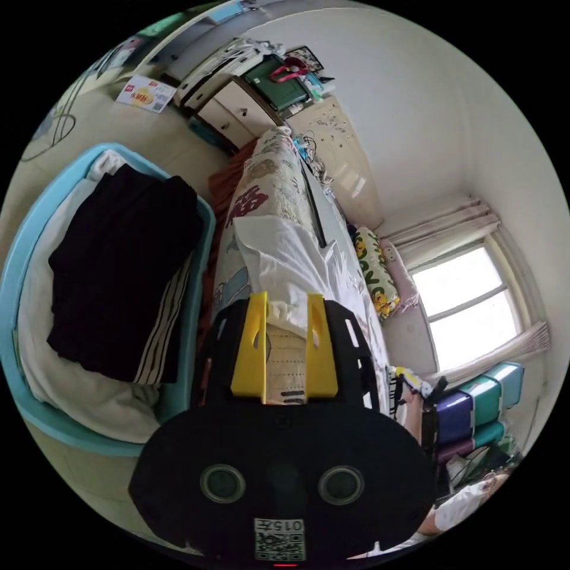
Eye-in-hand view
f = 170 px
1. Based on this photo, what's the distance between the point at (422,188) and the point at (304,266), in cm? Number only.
424.9
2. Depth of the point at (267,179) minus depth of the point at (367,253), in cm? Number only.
-192.5
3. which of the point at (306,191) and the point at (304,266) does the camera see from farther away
point at (306,191)
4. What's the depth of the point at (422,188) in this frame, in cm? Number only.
253.6
